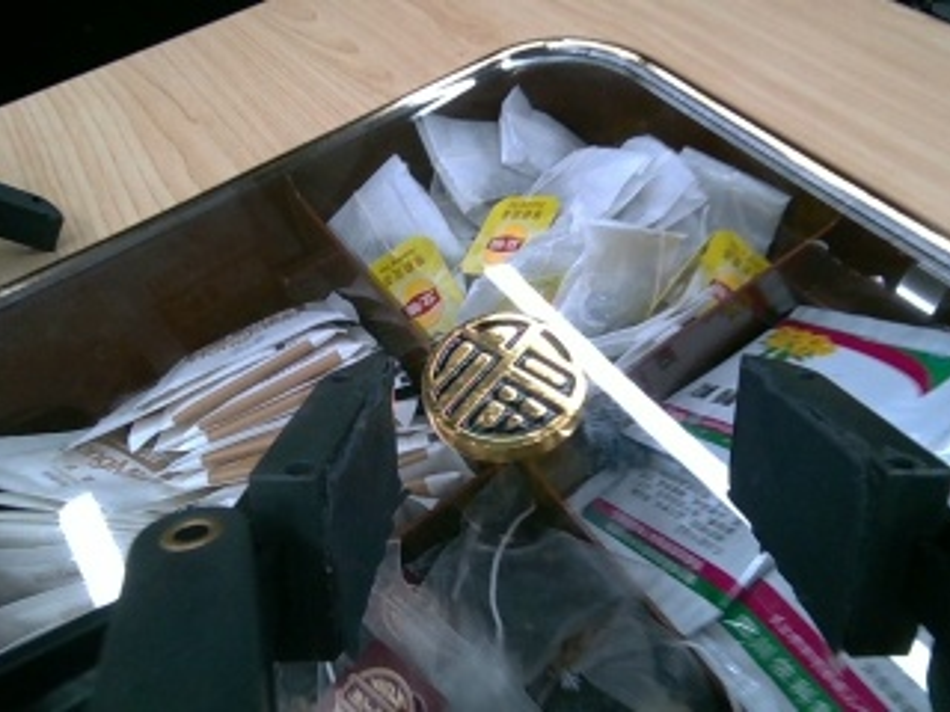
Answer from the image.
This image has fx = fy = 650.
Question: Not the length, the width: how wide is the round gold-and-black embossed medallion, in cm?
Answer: about 3.2 cm

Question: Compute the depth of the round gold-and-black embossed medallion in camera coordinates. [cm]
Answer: about 12.8 cm

